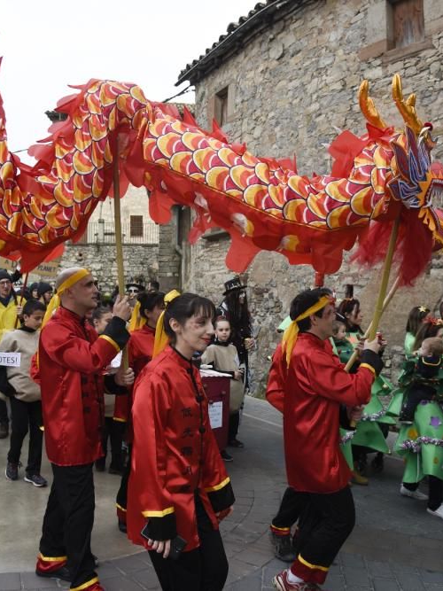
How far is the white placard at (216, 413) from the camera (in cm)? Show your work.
Edge pixels: (215, 401), (215, 429)
True span ≈ 29.1 cm
Span in pixels = 429 - 401 = 28 px
Focal length ≈ 590 px
Distance = focal length · true span / span in pixels = 590 · 29.1 / 28 = 613.2 cm
